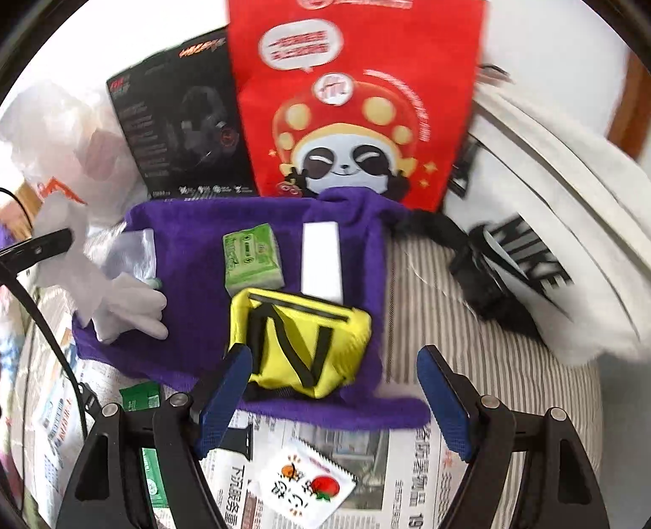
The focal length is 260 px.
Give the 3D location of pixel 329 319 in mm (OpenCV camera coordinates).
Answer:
(3, 38, 180)

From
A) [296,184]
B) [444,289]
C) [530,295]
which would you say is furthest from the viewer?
[296,184]

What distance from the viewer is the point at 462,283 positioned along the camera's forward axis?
24.9 centimetres

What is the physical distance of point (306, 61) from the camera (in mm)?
186

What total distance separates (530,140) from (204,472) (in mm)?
401

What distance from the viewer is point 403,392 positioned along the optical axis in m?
0.19

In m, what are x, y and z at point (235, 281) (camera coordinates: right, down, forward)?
(-0.082, 0.014, 0.228)

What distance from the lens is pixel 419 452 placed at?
0.16 metres

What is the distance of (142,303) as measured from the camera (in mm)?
205

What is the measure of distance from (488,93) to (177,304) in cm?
37.4

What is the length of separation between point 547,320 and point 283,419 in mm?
268

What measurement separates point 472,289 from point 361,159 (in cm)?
17.7

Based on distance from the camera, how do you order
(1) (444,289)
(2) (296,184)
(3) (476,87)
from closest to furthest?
(3) (476,87)
(1) (444,289)
(2) (296,184)

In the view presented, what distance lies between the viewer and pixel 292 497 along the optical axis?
0.454 ft

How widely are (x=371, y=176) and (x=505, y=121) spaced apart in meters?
0.16

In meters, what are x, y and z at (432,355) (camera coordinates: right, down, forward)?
(0.045, 0.038, 0.098)

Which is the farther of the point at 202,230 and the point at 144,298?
the point at 202,230

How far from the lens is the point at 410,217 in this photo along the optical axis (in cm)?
28.5

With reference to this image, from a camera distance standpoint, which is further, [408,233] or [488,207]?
[408,233]

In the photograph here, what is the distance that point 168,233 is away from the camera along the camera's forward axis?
0.31 meters

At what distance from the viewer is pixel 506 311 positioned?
209 millimetres

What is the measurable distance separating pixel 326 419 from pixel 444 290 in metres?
0.18

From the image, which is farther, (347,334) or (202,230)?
(202,230)
